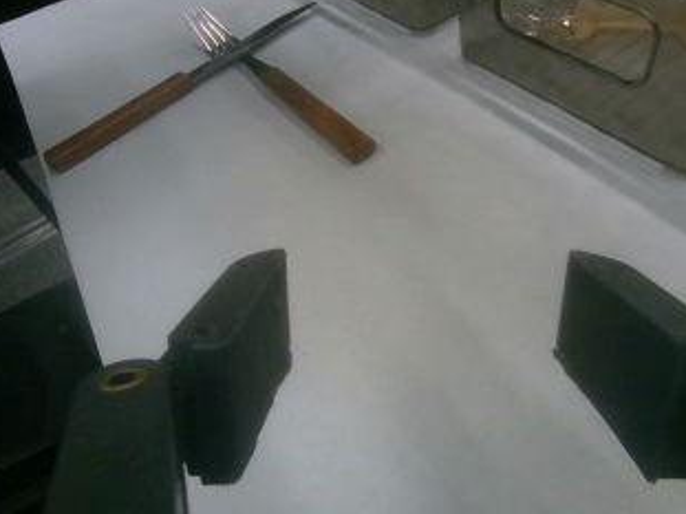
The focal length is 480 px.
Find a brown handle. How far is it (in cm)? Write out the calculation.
Position in the image: (80, 144)
Opposite edges: (50, 164), (190, 80)
Apparent span = √((190 - 50)² + (164 - 80)²) = 163 px
Real span ≈ 9.6 cm
Depth = focal length × real span / apparent span = 480 × 9.6 / 163 = 28.3 cm
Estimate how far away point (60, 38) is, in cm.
38.3
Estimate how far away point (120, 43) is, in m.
0.363
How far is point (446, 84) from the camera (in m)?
0.272
